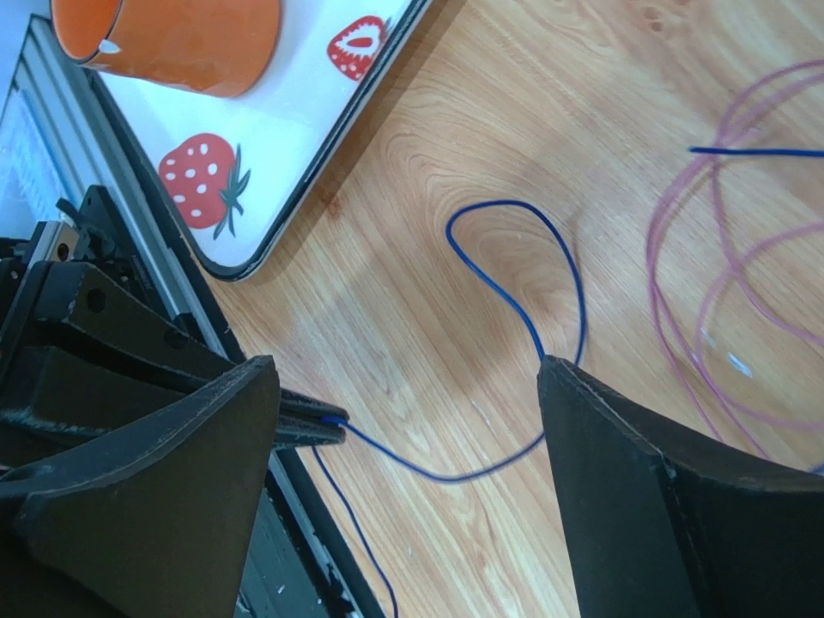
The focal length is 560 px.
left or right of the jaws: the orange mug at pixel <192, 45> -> Left, no doubt.
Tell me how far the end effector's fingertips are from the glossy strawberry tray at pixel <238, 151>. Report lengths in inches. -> About 9.3 in from the glossy strawberry tray at pixel <238, 151>.
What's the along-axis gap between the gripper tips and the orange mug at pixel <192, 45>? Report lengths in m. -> 0.192 m along the approach axis.
